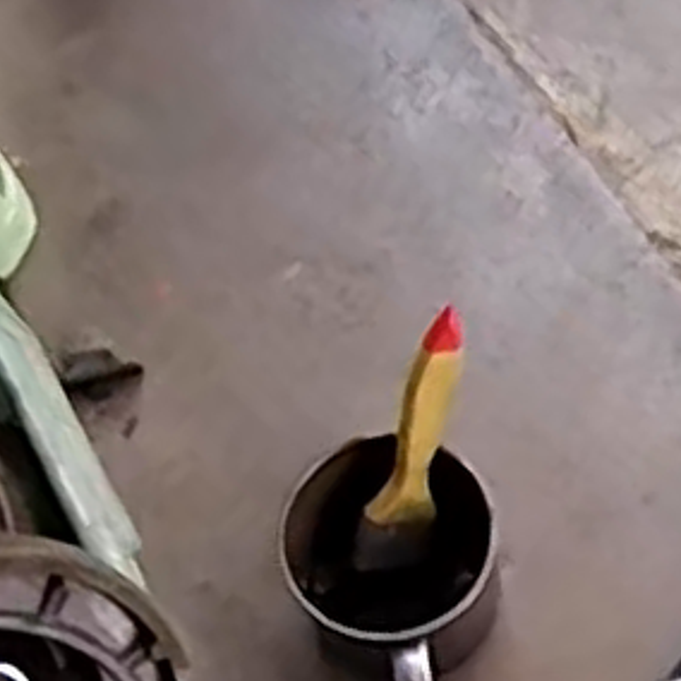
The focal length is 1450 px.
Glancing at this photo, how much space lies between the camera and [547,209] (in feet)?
2.415

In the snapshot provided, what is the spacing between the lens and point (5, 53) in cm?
85.7

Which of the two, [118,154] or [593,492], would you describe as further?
[118,154]

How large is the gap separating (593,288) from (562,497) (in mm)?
120

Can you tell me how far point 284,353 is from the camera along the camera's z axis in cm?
70.4

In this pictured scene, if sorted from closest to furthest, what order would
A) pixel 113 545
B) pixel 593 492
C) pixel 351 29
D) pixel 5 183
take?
pixel 113 545 → pixel 593 492 → pixel 5 183 → pixel 351 29

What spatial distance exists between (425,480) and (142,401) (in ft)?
0.582

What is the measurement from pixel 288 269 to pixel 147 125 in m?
0.120

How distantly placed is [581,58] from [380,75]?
4.40 inches

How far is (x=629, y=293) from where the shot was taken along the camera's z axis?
710mm

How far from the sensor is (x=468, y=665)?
0.619m

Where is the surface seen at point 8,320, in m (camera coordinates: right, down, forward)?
(-0.129, -0.008, 0.581)

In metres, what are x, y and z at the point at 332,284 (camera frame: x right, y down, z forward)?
(-0.004, -0.028, 0.729)

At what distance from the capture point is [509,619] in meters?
0.628

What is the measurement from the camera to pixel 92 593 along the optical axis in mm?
443

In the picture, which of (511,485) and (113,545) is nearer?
(113,545)

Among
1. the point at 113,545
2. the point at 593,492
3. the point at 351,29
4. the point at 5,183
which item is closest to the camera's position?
the point at 113,545

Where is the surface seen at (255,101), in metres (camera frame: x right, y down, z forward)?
(-0.046, -0.130, 0.794)

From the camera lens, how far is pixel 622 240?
722 mm

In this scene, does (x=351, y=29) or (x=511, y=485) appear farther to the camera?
(x=351, y=29)

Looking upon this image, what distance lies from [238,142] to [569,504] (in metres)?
0.274

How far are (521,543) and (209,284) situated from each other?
20.7 cm

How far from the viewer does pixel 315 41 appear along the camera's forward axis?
0.813m
